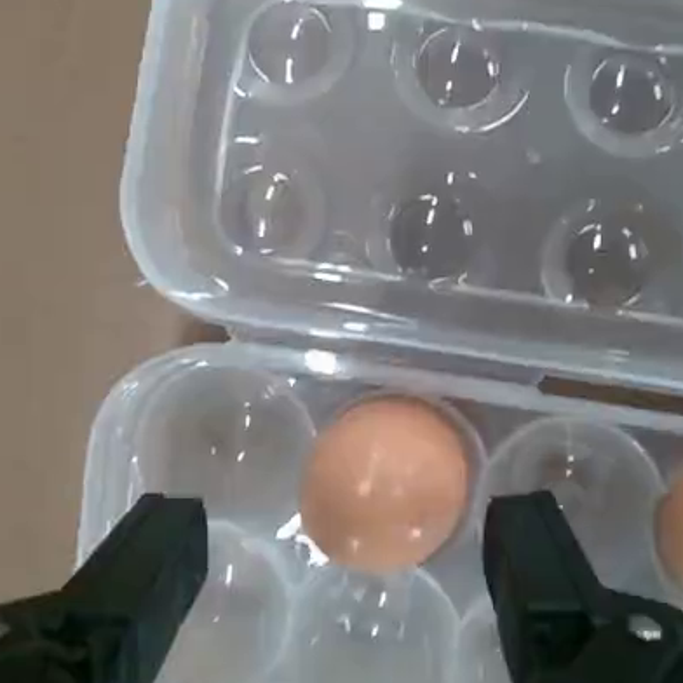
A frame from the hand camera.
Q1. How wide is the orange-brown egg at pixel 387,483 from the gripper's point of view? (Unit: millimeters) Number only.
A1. 45

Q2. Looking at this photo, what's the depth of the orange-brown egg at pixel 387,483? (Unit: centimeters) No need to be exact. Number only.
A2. 16

